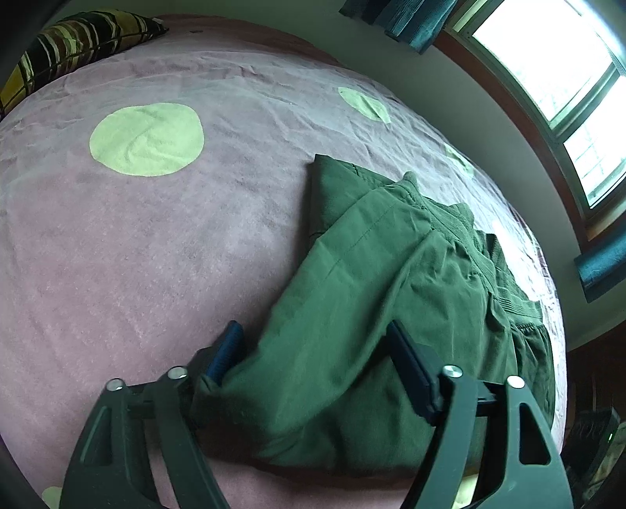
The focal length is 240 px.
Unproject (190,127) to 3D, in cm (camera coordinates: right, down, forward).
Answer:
(-10.1, -10.9, 15.3)

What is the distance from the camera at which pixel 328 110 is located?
262 mm

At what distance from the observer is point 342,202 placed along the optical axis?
0.158 m

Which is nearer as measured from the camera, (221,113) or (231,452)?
(231,452)

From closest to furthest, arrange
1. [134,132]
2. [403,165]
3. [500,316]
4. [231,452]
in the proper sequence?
[231,452]
[134,132]
[500,316]
[403,165]

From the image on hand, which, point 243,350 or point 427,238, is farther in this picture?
point 427,238

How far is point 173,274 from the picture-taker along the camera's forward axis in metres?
0.106

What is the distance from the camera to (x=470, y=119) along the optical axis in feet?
1.611

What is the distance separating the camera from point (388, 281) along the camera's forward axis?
13.2cm

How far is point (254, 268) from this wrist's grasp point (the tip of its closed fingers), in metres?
0.046

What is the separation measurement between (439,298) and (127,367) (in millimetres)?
175

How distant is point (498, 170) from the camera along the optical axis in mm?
562

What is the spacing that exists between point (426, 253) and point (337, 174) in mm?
89

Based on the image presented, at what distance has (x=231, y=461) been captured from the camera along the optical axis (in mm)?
76

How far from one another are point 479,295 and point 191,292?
0.197m

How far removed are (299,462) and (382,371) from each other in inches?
2.33

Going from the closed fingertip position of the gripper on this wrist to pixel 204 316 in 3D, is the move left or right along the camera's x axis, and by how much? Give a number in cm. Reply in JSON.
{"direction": "left", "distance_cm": 5.3}

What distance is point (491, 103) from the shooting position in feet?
1.399

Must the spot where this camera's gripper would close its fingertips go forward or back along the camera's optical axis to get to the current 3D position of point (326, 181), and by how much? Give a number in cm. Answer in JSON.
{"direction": "forward", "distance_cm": 3.7}

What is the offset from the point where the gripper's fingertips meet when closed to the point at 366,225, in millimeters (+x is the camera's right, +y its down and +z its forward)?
(33, -58, 17)

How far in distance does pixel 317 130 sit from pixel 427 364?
237 mm

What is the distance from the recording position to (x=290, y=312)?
9.6 cm

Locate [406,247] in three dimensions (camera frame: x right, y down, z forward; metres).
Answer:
(0.061, -0.010, 0.152)

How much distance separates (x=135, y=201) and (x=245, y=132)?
11.3cm

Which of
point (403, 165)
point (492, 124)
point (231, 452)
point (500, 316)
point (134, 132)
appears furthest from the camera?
point (492, 124)

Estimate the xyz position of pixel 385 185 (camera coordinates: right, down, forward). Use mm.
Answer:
(62, -68, 199)

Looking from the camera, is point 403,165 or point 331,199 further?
point 403,165
